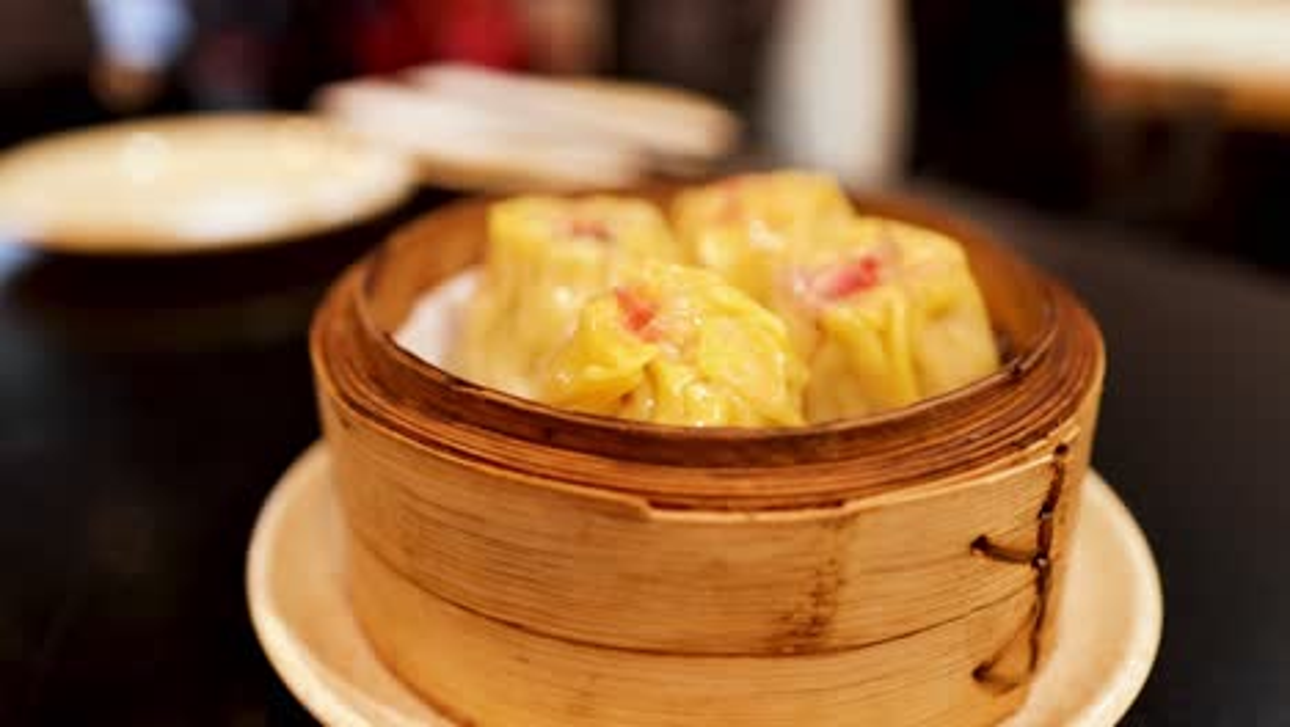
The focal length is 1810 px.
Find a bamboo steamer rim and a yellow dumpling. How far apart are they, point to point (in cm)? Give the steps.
Bamboo steamer rim: at (704, 452), depth ≈ 31.7 cm
Yellow dumpling: at (679, 353), depth ≈ 35.4 cm
Gap across the image ≈ 1.8 cm
Depth gap = 35.4 − 31.7 = 3.7 cm
Straight-line distance = √(gap across the image² + depth gap²) = √(1.8² + 3.7²) = 4.1 cm
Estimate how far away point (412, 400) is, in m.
0.34
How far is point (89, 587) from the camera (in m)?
0.42
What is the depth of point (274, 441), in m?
0.49
